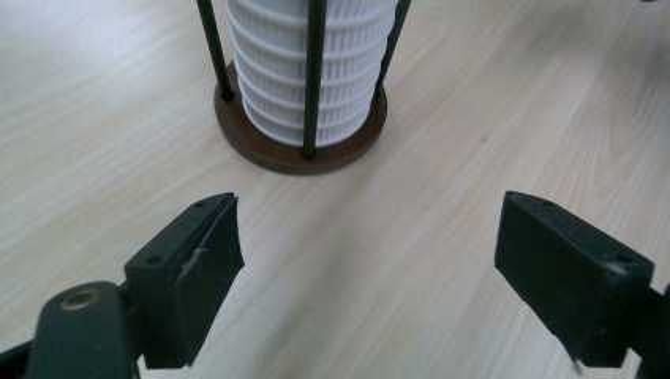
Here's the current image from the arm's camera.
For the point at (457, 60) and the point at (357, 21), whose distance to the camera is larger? The point at (457, 60)
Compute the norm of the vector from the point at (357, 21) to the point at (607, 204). 0.202m
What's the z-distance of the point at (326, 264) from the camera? 0.174m
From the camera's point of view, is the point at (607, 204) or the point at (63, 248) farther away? The point at (607, 204)
